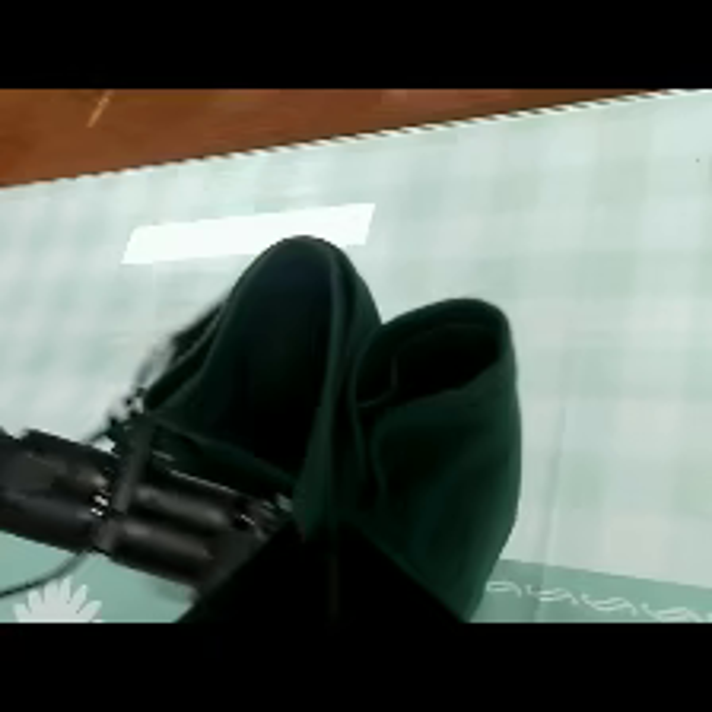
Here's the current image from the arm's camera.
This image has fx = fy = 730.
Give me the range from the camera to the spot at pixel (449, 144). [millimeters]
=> 636
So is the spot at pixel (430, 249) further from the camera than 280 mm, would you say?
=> yes
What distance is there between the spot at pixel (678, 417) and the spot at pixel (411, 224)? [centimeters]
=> 26.7
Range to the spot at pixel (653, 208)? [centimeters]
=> 52.8
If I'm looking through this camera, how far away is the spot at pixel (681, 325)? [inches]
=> 19.0
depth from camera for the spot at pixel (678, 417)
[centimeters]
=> 46.0
